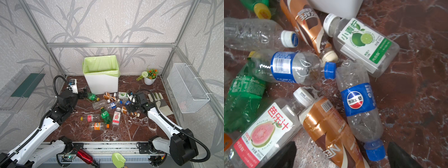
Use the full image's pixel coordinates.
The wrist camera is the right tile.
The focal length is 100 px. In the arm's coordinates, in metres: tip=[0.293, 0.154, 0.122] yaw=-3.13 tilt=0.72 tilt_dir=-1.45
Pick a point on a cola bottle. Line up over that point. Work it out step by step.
Cola bottle: at (359, 103)
Where the gripper would land: (342, 134)
Gap right in the image ≈ 0.025 m
Gap up in the image ≈ 0.042 m
Image right, in the arm's axes = (cos(yaw), sin(yaw)) = (cos(-3.13), sin(-3.13)) = (-1.000, -0.012)
Image up, in the arm's axes = (-sin(yaw), cos(yaw)) = (0.012, -1.000)
Move = gap right * image right + gap up * image up = 0.025 * (-1.000, -0.012) + 0.042 * (0.012, -1.000) = (-0.024, -0.042) m
Goal = tip + move = (0.293, 0.154) + (-0.024, -0.042) = (0.269, 0.112) m
Distance to move = sqrt((-0.024)^2 + (-0.042)^2) = 0.048 m
Lined up already (within 0.02 m)? 0.048 >= 0.02, so no
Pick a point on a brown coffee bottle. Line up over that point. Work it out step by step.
Brown coffee bottle: at (329, 130)
Where the gripper would land: (342, 134)
Gap right in the image ≈ -0.019 m
Gap up in the image ≈ 0.006 m
Image right, in the arm's axes = (cos(yaw), sin(yaw)) = (cos(-3.13), sin(-3.13)) = (-1.000, -0.012)
Image up, in the arm's axes = (-sin(yaw), cos(yaw)) = (0.012, -1.000)
Move = gap right * image right + gap up * image up = -0.019 * (-1.000, -0.012) + 0.006 * (0.012, -1.000) = (0.019, -0.006) m
Goal = tip + move = (0.293, 0.154) + (0.019, -0.006) = (0.312, 0.148) m
Distance to move = sqrt(0.019^2 + (-0.006)^2) = 0.01992 m
Lined up already (within 0.02 m)? 0.01992 < 0.02, so yes
